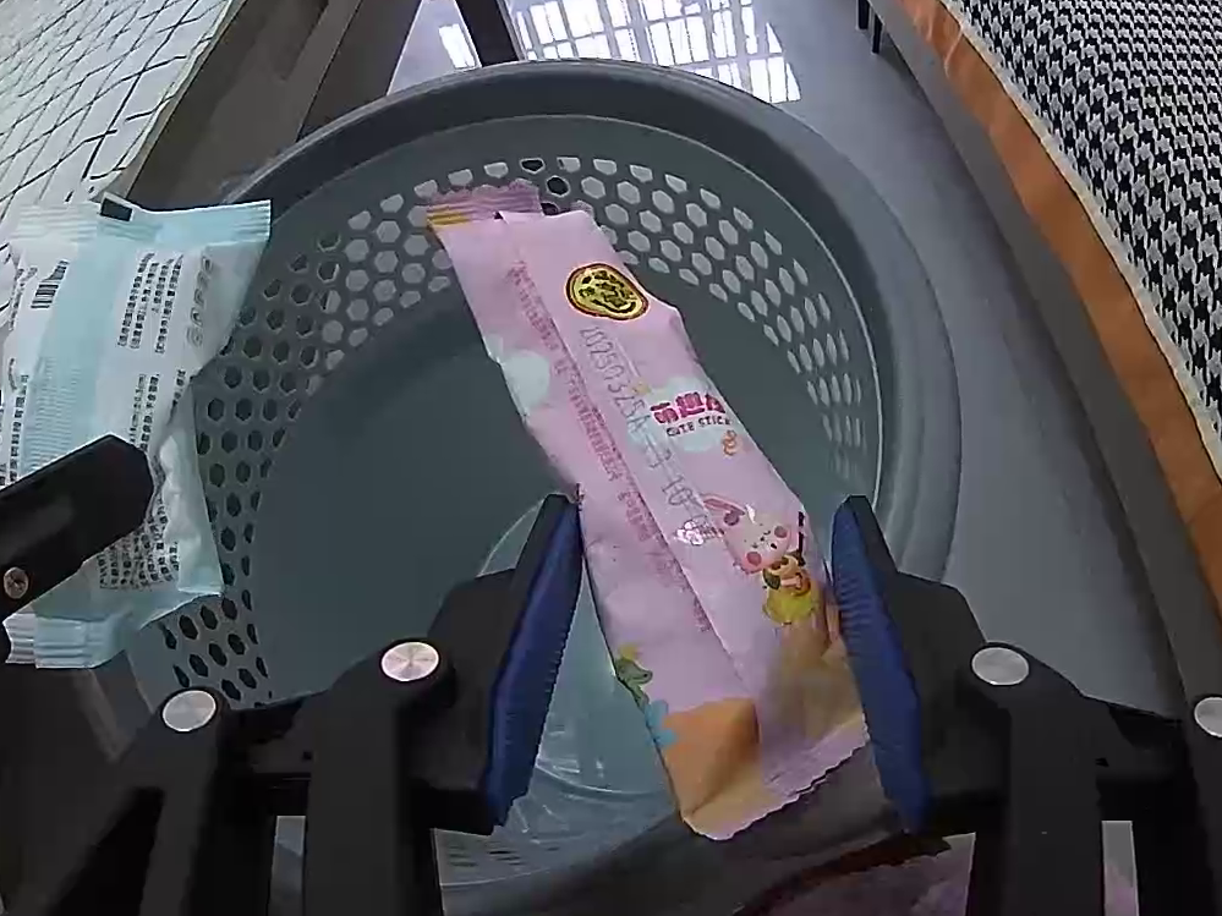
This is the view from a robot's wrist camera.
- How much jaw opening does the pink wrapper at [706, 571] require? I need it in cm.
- Looks like 2.9 cm.
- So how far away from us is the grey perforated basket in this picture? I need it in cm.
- I'd say 31.8 cm.
